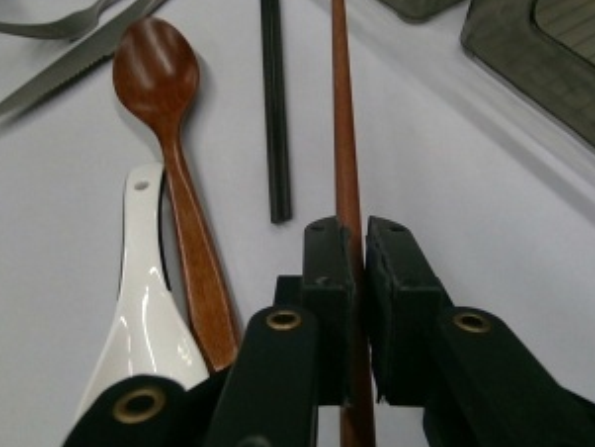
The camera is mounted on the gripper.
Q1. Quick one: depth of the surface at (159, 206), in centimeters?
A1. 16.9cm from the camera.

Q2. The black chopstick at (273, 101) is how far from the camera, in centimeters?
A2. About 20.6cm from the camera.

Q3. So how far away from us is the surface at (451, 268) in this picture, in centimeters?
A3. Roughly 15.9cm.

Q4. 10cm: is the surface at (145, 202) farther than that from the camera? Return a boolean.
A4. true

